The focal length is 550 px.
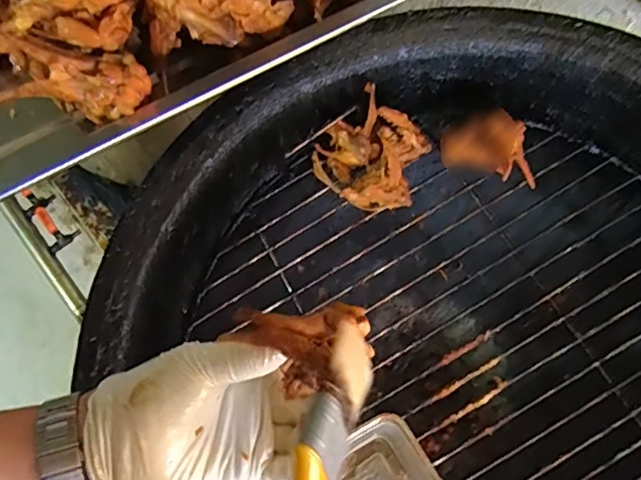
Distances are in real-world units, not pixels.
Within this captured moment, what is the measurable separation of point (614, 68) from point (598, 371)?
29.9 cm

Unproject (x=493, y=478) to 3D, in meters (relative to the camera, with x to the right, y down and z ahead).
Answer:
(0.160, 0.221, 0.508)

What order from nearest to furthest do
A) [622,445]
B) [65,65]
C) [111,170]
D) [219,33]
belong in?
[65,65] → [219,33] → [622,445] → [111,170]

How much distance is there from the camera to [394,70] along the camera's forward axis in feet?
1.876

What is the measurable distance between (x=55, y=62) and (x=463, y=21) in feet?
1.355

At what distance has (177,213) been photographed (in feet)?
1.732

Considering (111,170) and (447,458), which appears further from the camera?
(111,170)

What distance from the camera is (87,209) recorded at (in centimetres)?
93.2

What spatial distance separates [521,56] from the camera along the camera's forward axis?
55.9 cm

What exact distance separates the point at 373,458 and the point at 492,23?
444 mm

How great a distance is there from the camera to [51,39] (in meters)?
0.277

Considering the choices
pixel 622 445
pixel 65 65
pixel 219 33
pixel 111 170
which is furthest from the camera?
pixel 111 170

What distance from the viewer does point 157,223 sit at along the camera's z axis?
0.516 m

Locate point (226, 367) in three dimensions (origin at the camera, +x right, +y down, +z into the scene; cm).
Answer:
(-5.2, 7.0, 30.1)

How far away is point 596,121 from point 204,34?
453 millimetres

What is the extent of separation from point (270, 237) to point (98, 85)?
33.5 cm

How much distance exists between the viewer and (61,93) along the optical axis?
284 mm

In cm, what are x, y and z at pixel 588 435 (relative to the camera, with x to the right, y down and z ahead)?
(25.2, 18.4, 51.4)

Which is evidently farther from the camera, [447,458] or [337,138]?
[337,138]

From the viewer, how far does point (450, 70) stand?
0.580 metres

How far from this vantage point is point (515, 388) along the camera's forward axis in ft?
1.741

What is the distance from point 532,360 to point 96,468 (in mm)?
410
